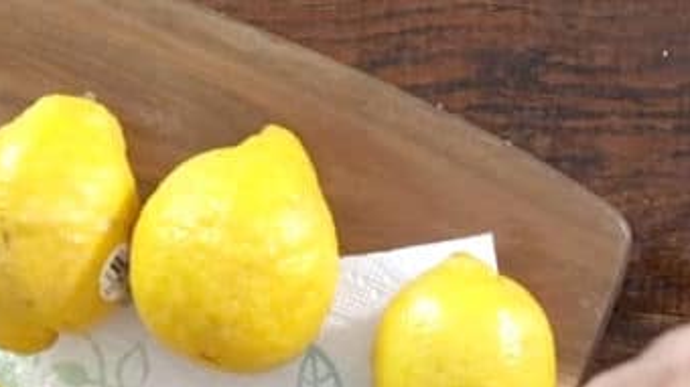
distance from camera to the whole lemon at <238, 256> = 690 millimeters.
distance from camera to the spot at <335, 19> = 754 millimeters.
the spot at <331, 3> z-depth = 754 millimeters.
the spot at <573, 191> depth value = 743 millimeters.
